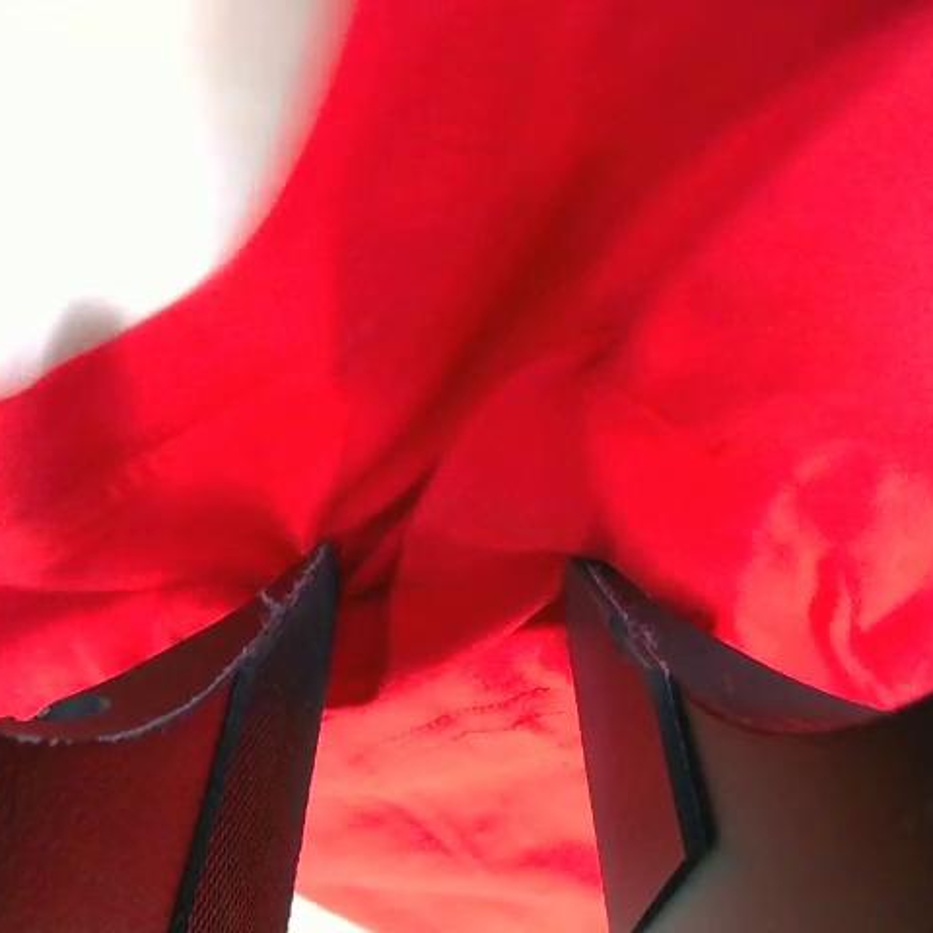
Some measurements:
Determine the left-right offset of the red cloth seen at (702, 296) from the fingertips. [mm]
=> right 41
Forward gap along the approach axis between gripper tips and the red cloth? [mm]
=> 21
